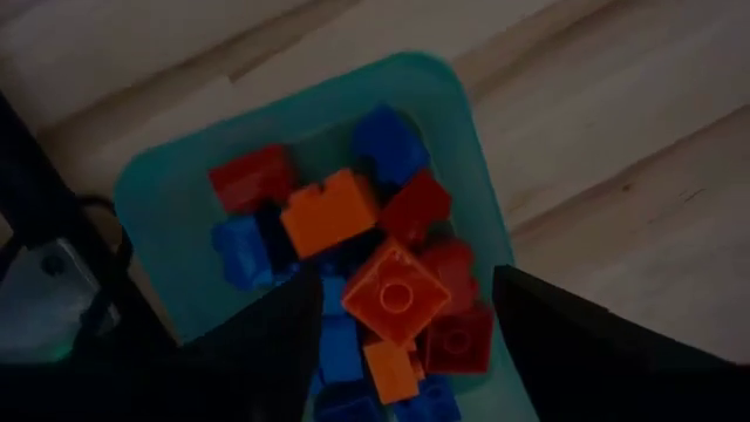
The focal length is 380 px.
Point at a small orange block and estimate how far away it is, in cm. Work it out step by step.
Location: (329, 215)
Endpoints: (316, 184), (342, 240)
Apparent size = √((342 − 316)² + (240 − 184)²) = 62 px
True size ≈ 2.3 cm
Depth = focal length × true size ÷ apparent size = 380 × 2.3 ÷ 62 = 14.1 cm
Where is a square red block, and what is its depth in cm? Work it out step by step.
Location: (459, 333)
Endpoints: (424, 338), (491, 338)
Apparent size = 491 − 424 = 67 px
True size ≈ 3.2 cm
Depth = focal length × true size ÷ apparent size = 380 × 3.2 ÷ 67 = 18.1 cm
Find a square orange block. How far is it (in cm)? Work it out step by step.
Location: (396, 294)
Endpoints: (362, 267), (425, 324)
Apparent size = √((425 − 362)² + (324 − 267)²) = 85 px
True size ≈ 3.4 cm
Depth = focal length × true size ÷ apparent size = 380 × 3.4 ÷ 85 = 15.2 cm
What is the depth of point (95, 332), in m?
0.18
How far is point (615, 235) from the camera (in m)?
0.21
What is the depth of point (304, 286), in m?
0.09
